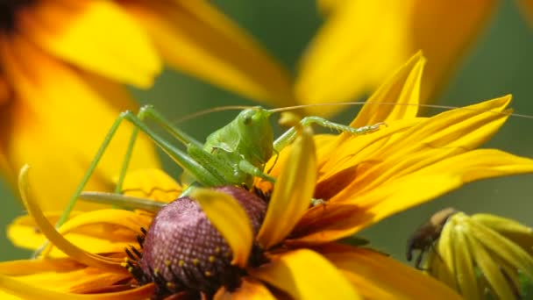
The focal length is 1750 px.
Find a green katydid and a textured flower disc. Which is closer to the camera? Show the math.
Green katydid: pixel (216, 154), depth: about 23.8 cm
Textured flower disc: pixel (193, 246), depth: about 21.0 cm
Compare the depths: 21.0 < 23.8
Closer: textured flower disc
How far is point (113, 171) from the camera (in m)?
0.275
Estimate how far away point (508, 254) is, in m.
0.201
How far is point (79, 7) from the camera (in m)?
0.284
